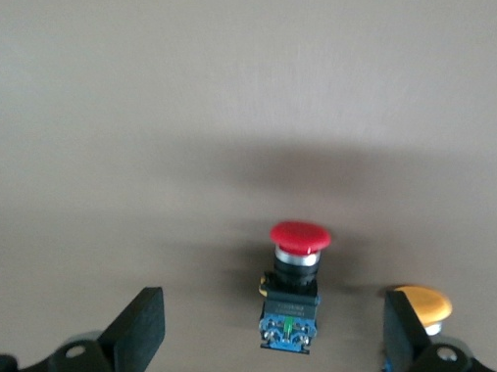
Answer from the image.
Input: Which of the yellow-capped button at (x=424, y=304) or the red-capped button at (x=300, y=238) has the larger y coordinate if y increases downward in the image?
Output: the yellow-capped button
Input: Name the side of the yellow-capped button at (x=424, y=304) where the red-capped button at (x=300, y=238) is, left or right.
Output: left
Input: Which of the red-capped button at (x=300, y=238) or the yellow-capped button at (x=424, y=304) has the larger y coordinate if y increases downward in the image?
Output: the yellow-capped button
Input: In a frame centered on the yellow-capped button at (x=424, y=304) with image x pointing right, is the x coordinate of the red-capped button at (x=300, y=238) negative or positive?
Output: negative
